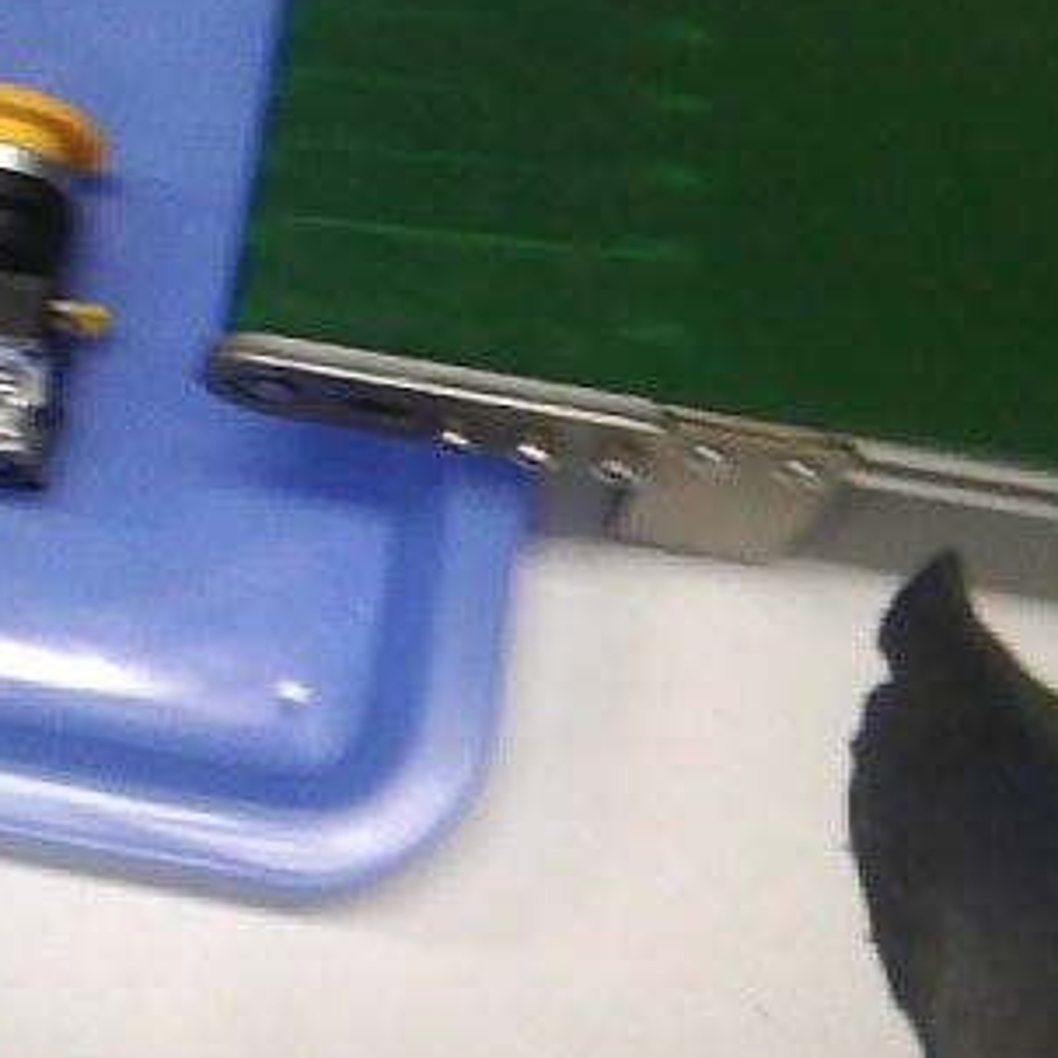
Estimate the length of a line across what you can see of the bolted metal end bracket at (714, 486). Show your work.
Real span ≈ 3.6 cm
Opposite edges: (642, 473), (828, 507)
Span in the image = √((828 - 642)² + (507 - 473)²) = 189 px
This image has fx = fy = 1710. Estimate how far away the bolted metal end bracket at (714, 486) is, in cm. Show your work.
Distance = focal length · real span / span in the image = 1710 · 3.6 / 189 = 32.6 cm
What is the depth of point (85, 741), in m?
0.332
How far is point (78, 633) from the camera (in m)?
0.346
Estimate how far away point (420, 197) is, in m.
0.308
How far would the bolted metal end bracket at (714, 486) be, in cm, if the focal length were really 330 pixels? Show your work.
Distance = focal length · real span / span in the image = 330 · 3.6 / 189 = 6.3 cm
